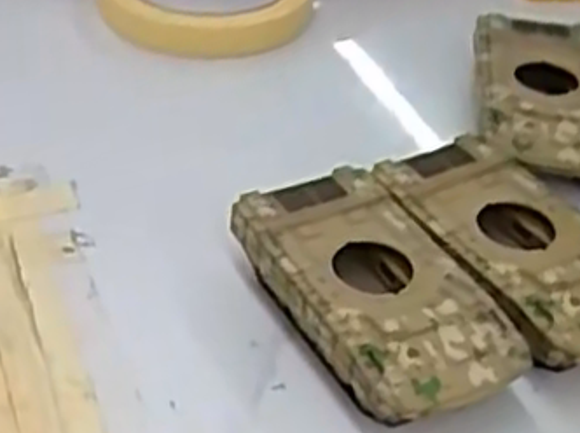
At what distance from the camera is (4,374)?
0.32m

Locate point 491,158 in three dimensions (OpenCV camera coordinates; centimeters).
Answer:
(6.9, -2.0, 39.8)

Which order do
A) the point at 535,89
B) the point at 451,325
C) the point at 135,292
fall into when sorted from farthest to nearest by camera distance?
the point at 535,89 > the point at 135,292 > the point at 451,325

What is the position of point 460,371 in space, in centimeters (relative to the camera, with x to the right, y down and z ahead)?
(4.7, 4.3, 32.1)

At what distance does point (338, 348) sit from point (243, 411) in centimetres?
3.3

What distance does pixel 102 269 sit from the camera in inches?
14.67

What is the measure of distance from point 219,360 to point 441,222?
84 millimetres

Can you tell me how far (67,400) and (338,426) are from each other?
78 mm

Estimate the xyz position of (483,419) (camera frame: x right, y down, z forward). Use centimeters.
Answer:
(5.5, 5.8, 33.4)

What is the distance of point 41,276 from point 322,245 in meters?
0.09

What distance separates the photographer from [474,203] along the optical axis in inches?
14.85

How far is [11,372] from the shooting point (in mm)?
323

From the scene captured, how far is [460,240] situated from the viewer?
36.2 centimetres

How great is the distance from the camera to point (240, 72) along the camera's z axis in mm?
477

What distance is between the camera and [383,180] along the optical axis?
380 mm

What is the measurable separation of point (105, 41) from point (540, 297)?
24.3cm

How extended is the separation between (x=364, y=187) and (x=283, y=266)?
4.6 centimetres

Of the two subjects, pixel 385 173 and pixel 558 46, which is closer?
pixel 385 173

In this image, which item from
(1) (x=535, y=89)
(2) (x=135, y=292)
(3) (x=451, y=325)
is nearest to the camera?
(3) (x=451, y=325)

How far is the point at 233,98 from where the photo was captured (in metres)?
0.46

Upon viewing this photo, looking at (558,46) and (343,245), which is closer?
(343,245)

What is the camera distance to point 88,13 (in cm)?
51.0

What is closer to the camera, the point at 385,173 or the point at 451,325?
the point at 451,325
